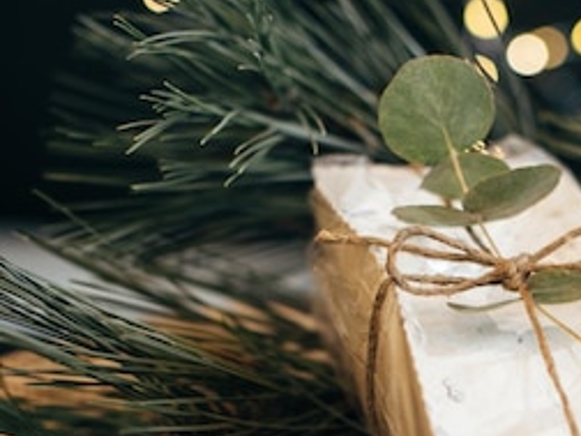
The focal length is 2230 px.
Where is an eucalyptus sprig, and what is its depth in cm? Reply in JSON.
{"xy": [466, 164], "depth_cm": 69.4}
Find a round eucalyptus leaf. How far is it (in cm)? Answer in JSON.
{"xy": [434, 109], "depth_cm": 69.1}
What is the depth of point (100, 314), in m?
0.716
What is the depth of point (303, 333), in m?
0.802
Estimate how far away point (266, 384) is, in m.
0.737
